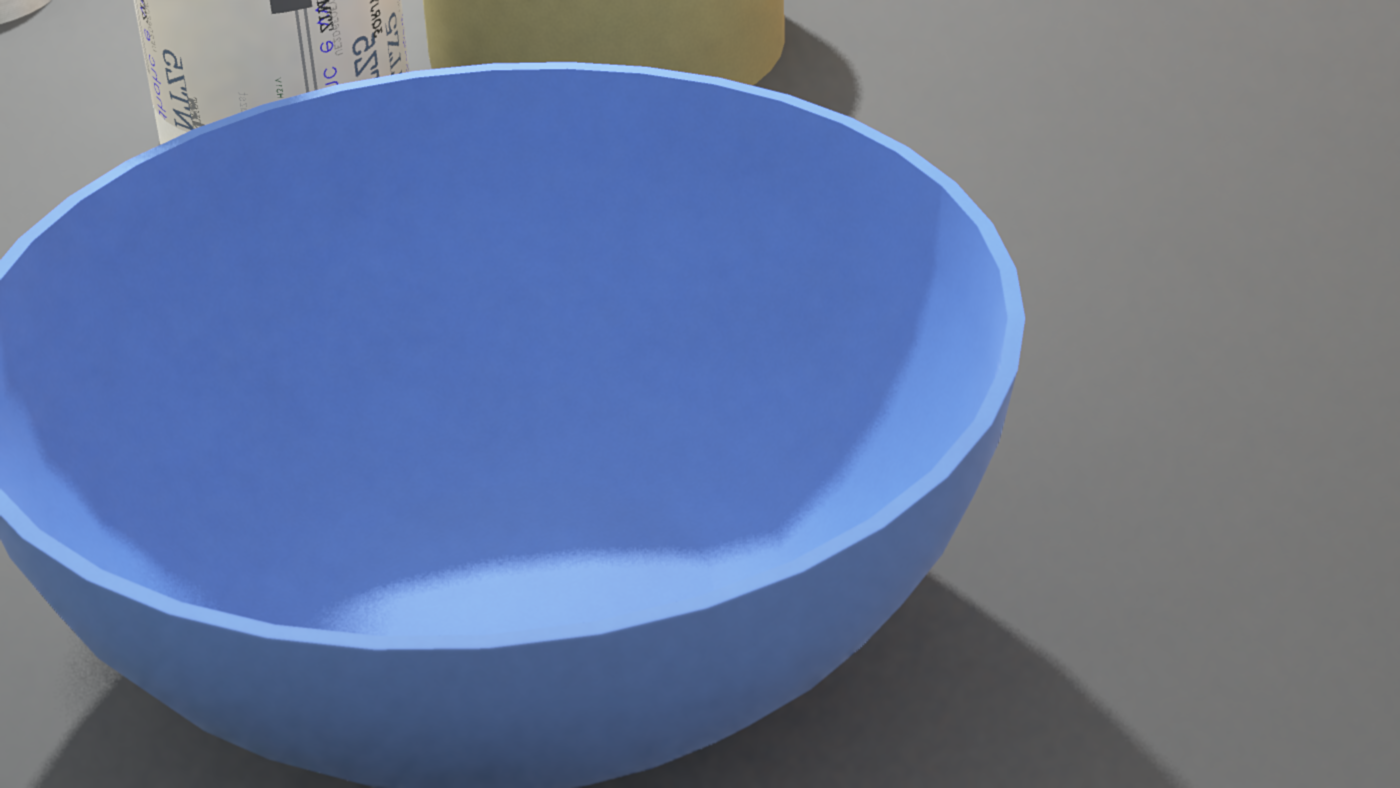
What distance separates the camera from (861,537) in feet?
1.17

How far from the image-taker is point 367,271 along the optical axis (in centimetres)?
49.5

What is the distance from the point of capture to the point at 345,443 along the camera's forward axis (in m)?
0.48

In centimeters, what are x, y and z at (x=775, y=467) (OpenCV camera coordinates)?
(1.5, 1.5, 47.2)

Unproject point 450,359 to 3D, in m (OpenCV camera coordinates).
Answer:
(-0.053, -0.007, 0.498)

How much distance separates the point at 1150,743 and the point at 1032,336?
13.5cm

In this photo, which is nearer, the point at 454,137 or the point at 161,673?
the point at 161,673

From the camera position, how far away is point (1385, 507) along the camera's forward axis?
0.48m

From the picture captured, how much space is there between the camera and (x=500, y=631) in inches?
17.57

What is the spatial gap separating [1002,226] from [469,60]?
15.5 centimetres

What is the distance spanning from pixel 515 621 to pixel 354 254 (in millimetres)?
95

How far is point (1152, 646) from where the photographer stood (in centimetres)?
44.3

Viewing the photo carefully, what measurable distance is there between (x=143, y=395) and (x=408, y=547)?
0.06 m

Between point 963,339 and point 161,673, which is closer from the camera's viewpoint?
point 161,673

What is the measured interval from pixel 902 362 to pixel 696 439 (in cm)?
5.3

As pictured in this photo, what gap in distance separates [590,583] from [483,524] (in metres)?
0.03

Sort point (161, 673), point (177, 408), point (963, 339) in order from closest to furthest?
point (161, 673), point (963, 339), point (177, 408)

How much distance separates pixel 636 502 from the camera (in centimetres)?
47.9

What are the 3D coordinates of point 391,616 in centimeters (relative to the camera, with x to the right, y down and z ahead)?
(-6.0, 4.3, 45.1)

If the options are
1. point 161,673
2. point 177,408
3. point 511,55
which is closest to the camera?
point 161,673

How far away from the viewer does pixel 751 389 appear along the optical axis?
19.04 inches

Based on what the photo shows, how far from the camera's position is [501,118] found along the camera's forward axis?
1.624ft
